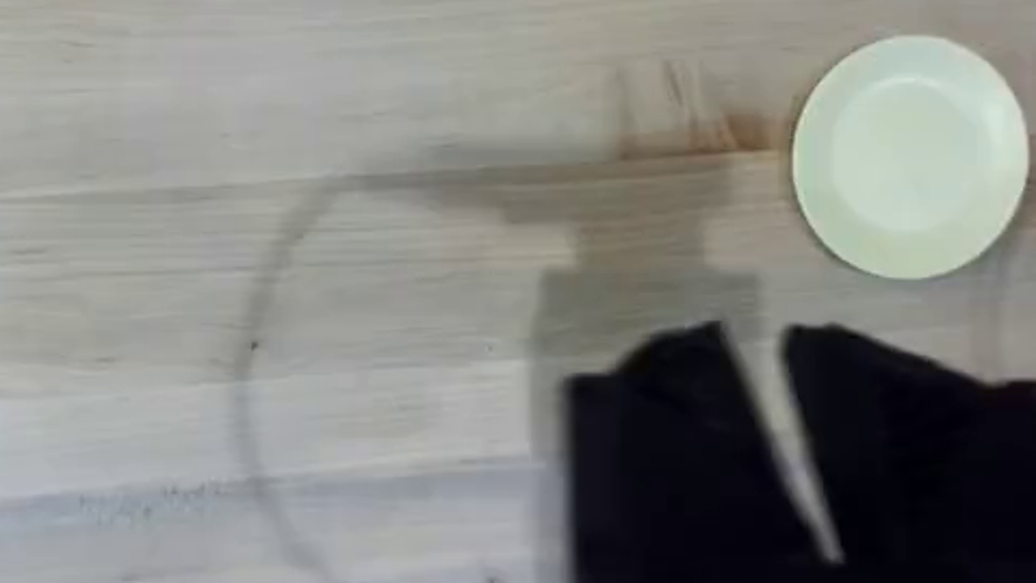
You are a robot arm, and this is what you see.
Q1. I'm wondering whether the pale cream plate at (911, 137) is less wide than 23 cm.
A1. yep

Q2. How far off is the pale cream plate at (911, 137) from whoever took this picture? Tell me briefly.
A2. From the lens, the pale cream plate at (911, 137) is about 38.2 cm away.

